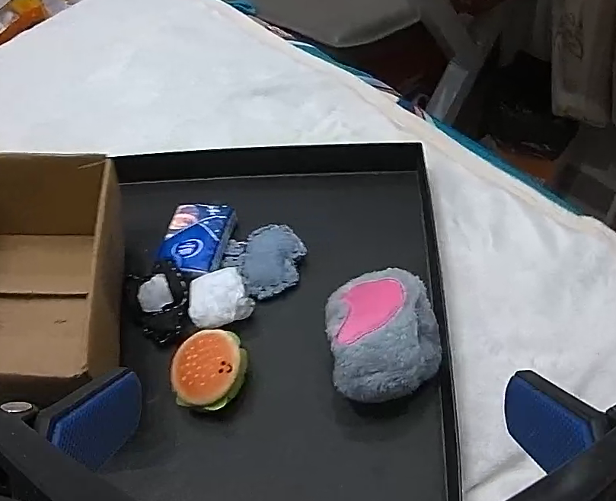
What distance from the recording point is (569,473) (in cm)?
7.3

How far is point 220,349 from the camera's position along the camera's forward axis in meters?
0.355

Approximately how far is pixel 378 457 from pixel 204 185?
27.7 cm

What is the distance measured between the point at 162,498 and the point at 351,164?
0.301 meters

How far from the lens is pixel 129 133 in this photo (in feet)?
1.826

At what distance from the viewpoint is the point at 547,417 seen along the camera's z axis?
0.369ft

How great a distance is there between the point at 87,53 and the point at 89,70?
50 mm

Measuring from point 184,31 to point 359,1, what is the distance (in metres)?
0.247

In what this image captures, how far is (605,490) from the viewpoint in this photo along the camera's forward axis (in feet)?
0.226

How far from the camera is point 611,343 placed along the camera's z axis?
0.347 m

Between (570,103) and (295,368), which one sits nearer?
(295,368)

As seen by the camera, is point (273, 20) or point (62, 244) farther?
point (273, 20)

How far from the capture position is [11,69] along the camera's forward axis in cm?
69.8

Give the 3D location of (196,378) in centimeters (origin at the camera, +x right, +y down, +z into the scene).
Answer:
(-7.0, 8.0, 34.5)

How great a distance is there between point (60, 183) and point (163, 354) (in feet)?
0.502

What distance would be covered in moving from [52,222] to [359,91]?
311 millimetres

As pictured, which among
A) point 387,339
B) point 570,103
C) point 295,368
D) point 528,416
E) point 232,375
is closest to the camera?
point 528,416

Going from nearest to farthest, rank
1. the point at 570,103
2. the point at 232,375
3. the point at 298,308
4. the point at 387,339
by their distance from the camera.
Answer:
the point at 387,339 < the point at 232,375 < the point at 298,308 < the point at 570,103

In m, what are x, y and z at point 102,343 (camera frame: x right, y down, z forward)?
(-0.128, 0.058, 0.333)

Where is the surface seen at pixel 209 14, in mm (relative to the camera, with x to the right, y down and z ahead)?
(-129, -309, 689)

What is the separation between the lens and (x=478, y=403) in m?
0.339

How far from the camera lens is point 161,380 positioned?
0.376 meters

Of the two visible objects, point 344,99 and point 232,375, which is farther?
point 344,99
